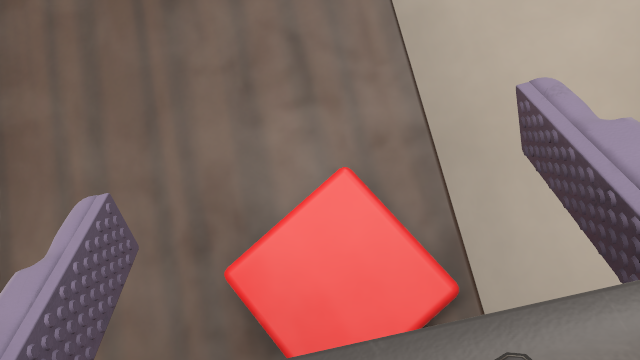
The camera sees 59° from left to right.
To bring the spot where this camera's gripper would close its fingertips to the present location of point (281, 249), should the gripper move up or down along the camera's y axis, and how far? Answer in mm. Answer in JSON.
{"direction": "down", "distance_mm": 31}

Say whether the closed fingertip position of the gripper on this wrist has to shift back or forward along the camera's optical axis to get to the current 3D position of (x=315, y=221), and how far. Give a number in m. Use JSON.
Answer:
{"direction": "forward", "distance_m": 0.077}

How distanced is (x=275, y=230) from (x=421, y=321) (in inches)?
2.69

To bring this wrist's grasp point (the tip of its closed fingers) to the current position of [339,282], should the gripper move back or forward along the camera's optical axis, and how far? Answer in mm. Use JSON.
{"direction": "forward", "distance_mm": 70}

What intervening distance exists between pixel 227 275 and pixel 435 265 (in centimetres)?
8.4

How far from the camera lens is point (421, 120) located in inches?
9.47

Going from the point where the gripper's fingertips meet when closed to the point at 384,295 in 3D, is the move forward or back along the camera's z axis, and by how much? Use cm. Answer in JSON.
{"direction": "forward", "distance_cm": 6.6}

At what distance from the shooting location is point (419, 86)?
1066 mm

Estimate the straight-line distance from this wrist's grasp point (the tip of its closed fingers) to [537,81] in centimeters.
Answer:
6.1

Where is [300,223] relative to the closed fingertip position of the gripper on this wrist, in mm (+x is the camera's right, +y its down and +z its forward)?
(-6, 20, 78)

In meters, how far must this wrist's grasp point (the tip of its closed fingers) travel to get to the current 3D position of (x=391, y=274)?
0.08

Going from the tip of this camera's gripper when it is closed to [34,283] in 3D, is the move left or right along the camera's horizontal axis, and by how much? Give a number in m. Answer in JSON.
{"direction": "left", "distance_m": 0.060}

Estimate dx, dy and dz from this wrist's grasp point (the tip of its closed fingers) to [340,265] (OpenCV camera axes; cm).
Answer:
(1.0, 3.6, 7.1)

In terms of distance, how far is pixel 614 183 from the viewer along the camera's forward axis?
0.10 m

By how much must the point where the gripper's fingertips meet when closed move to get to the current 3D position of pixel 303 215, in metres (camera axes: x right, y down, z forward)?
(-0.005, 0.017, 0.078)

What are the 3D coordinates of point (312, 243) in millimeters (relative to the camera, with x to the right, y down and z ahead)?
(-3, 26, 228)

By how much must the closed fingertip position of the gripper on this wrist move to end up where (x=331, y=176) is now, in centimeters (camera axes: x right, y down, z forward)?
(0.6, 0.1, 8.2)

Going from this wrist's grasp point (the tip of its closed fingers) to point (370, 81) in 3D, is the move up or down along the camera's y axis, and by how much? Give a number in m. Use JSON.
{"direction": "up", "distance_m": 0.041}

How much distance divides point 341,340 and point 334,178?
6.5cm

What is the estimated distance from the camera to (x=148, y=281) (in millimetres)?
244
